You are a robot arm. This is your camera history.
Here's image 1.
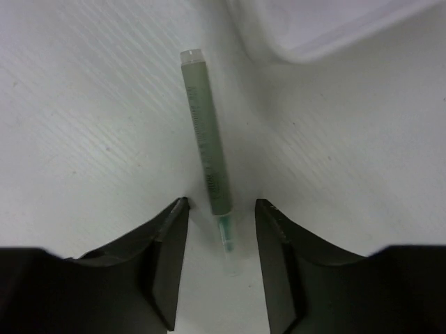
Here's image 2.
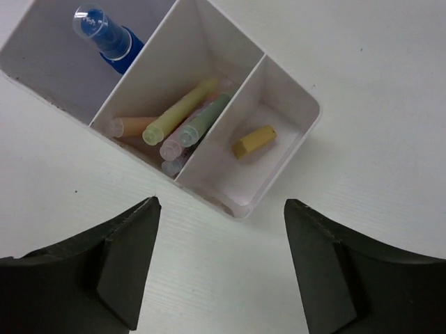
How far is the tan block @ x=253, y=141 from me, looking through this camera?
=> About 0.223 m
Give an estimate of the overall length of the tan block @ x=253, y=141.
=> About 0.039 m
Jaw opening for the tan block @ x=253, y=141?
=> About 0.014 m
